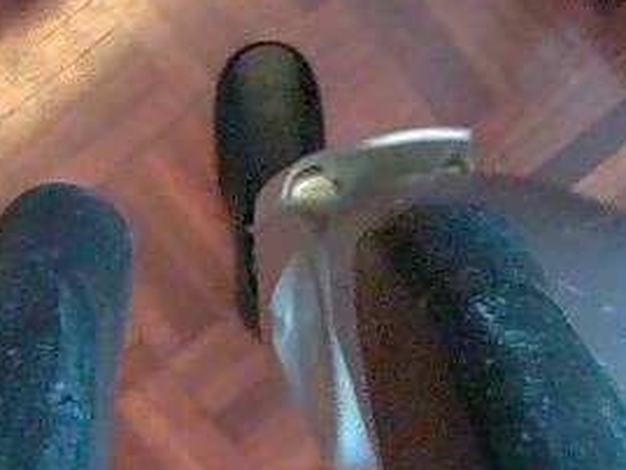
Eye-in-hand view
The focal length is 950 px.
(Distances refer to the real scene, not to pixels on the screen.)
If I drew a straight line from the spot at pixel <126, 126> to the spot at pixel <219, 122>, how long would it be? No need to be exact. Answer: 6 cm
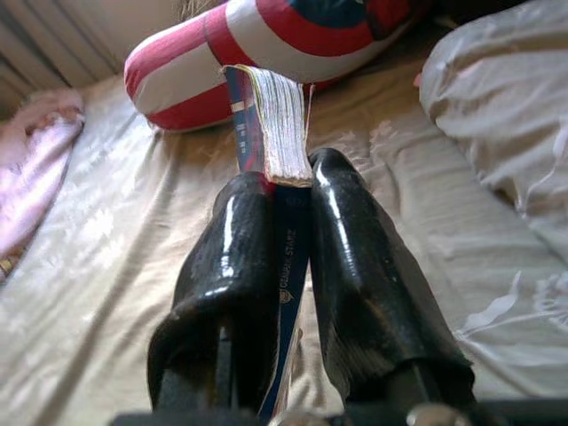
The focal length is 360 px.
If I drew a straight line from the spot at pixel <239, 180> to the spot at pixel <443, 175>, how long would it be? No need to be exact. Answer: 42 cm
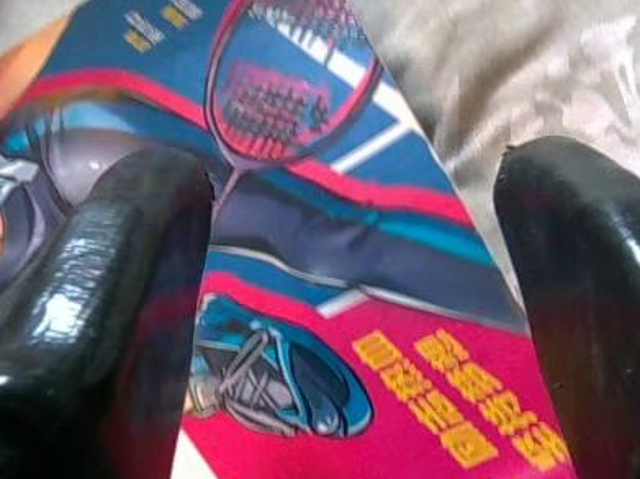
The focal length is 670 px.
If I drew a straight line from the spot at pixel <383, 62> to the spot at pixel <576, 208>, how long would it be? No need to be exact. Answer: 8 cm
